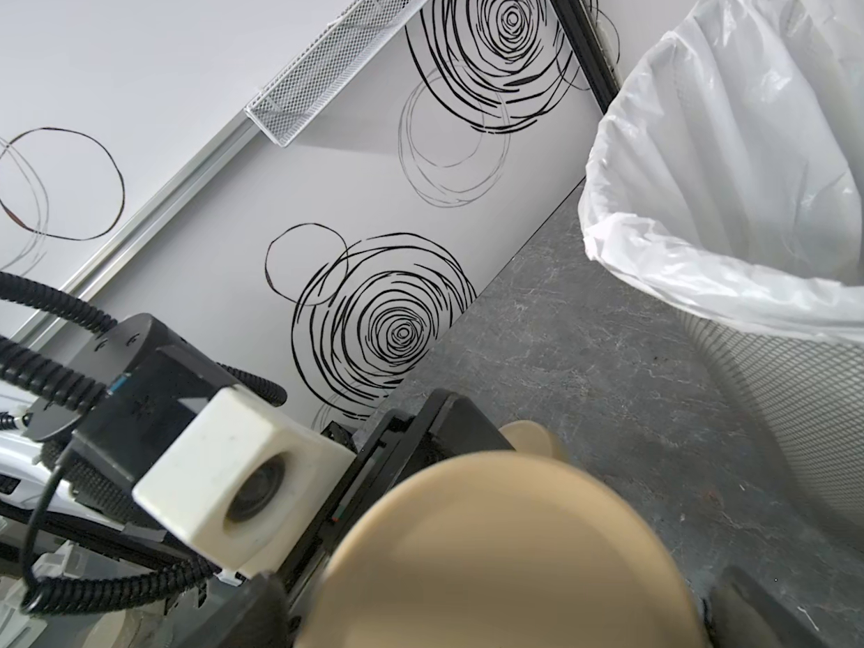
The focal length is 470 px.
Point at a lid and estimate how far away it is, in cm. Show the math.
Location: (505, 616)
Endpoints: (317, 598), (690, 598)
Size in the image = 690 − 317 = 373 px
Physical size ≈ 7.3 cm
Depth = focal length × physical size / size in the image = 470 × 7.3 / 373 = 9.2 cm
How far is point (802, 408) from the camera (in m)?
0.203
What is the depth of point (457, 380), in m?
0.680
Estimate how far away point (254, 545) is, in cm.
12.6
